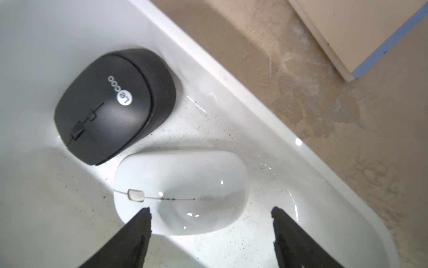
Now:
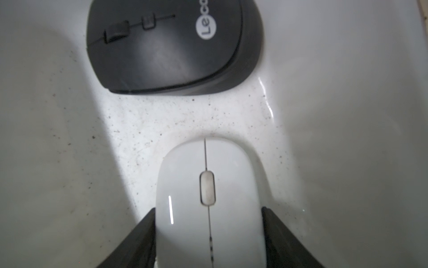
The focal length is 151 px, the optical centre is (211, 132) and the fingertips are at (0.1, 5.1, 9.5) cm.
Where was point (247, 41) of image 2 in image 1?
[158, 85]
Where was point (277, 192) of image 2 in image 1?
[240, 159]
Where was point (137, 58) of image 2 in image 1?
[98, 138]
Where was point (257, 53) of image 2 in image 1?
[171, 85]
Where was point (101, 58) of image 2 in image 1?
[78, 150]
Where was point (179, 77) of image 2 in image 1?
[130, 132]
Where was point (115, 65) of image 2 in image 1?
[88, 149]
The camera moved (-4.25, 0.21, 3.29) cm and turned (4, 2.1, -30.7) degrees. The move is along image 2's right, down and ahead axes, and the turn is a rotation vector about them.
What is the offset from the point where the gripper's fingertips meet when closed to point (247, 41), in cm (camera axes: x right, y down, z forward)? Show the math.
Same point in image 1: (158, 85)
Lens distortion: small
Without the rotation = (158, 85) rotated by (-4, -2.1, 30.7) degrees = (182, 74)
Disparity in x = 182 - 247 = -65 px
Pixels from centre = 182 - 211 = -29 px
Depth = (focal length * move right - pixels from centre * move ahead) / disparity = (151 * (-4.25) - (-29) * 3.29) / (-65) = (-641.75 - (-95.41)) / (-65) = -546.34 / (-65) = 8.4 cm
Right of the camera ≈ 2.0 cm
Down from the camera ≈ -4.7 cm
From the fingertips = (right, down, depth) - fingertips = (2.0, -4.7, 8.4) - (0.1, 5.1, 9.5) = (1.9, -9.8, -1.1) cm
Would the fingertips close on that exact spot? no
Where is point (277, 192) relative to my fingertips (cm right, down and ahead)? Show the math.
Same point in image 1: (240, 159)
Lens distortion: small
Without the rotation = (240, 159) rotated by (-4, -2.1, 30.7) degrees = (214, 179)
Disparity in x = 214 - 277 = -63 px
Pixels from centre = 214 - 211 = 3 px
Depth = (focal length * move right - pixels from centre * move ahead) / disparity = (151 * (-4.25) - 3 * 3.29) / (-63) = (-641.75 - 9.87) / (-63) = -651.62 / (-63) = 10.3 cm
Right of the camera ≈ 4.5 cm
Down from the camera ≈ 3.8 cm
From the fingertips = (right, down, depth) - fingertips = (4.5, 3.8, 10.3) - (0.1, 5.1, 9.5) = (4.4, -1.3, 0.8) cm
Would the fingertips close on that exact spot? maybe
